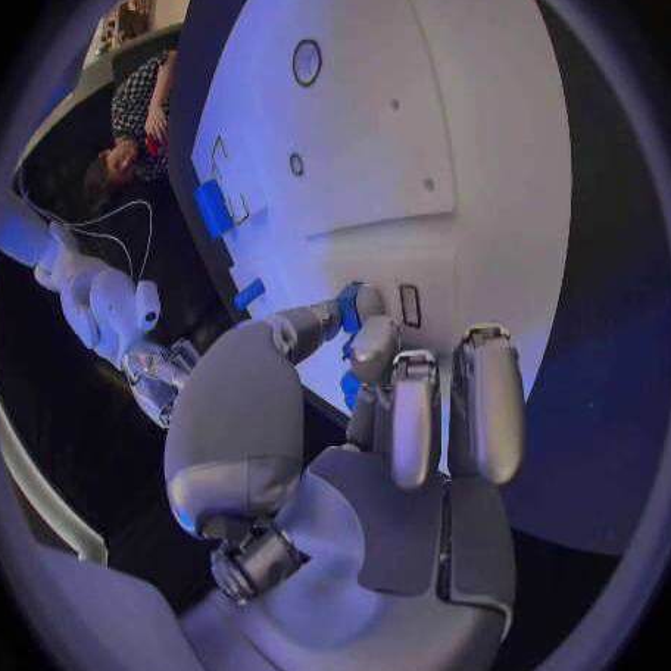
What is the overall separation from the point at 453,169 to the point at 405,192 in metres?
0.024

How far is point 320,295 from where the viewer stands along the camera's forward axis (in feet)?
0.564

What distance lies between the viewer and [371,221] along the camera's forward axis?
100mm

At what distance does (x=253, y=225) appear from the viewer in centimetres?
19.7

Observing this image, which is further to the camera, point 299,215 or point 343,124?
point 299,215

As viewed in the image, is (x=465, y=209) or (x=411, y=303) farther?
(x=411, y=303)

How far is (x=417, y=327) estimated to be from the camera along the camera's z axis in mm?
116

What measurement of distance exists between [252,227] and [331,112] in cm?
15.4

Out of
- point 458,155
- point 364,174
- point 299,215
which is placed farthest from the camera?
point 299,215

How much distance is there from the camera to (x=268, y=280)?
23.1 cm

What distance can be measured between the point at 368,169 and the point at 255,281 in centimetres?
18.4

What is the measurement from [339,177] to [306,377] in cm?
29.1

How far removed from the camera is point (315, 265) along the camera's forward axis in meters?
0.157

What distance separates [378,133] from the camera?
71mm

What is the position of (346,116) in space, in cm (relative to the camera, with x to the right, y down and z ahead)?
(0.5, -8.5, 7.5)

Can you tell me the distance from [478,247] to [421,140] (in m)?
0.045

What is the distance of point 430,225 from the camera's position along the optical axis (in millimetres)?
85

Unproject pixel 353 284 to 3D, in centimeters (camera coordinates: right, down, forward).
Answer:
(1.2, -2.7, 13.1)

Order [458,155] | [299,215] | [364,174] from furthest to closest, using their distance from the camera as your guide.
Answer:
[299,215] → [364,174] → [458,155]

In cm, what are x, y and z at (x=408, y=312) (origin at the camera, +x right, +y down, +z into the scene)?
(4.4, -1.1, 11.5)

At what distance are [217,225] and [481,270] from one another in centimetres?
27.6

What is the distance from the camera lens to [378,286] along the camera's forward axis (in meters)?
0.121

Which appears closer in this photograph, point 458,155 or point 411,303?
point 458,155
